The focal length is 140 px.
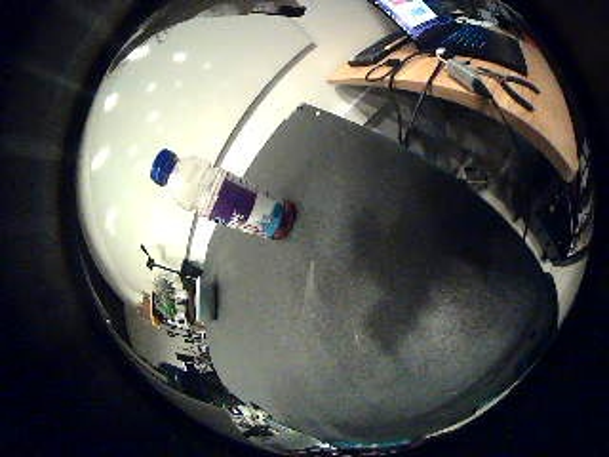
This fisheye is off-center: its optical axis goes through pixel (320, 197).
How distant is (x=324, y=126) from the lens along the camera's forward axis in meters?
0.27

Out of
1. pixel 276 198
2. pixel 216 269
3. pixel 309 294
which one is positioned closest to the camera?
pixel 309 294

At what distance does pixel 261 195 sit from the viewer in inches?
6.78

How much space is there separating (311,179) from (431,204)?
0.535 ft

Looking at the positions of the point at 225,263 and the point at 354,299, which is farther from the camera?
the point at 225,263

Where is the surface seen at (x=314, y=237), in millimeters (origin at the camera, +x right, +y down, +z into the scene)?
(-18, 47, 165)

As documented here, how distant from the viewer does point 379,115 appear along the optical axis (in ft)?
2.27

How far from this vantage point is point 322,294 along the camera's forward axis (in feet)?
0.42

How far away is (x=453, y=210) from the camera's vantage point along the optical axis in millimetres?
85

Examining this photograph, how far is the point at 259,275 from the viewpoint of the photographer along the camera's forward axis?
0.21 m

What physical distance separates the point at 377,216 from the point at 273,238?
157 mm

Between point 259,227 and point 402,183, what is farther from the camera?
point 259,227

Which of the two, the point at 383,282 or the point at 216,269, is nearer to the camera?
the point at 383,282

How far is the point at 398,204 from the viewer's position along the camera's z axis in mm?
118

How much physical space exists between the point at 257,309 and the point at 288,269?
0.11 metres

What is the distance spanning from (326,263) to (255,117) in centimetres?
63.0

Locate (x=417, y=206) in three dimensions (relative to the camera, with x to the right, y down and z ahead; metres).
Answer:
(0.071, 0.008, 0.106)

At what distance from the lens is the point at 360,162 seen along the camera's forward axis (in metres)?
0.17

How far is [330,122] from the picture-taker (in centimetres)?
25.9

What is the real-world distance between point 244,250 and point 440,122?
2.171 ft

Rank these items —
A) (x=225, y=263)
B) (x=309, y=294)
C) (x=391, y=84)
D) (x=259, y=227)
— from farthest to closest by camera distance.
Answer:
(x=225, y=263), (x=391, y=84), (x=259, y=227), (x=309, y=294)

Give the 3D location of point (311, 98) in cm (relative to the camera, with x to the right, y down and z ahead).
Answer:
(-8.2, -42.6, 54.8)

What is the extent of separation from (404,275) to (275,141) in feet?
1.69
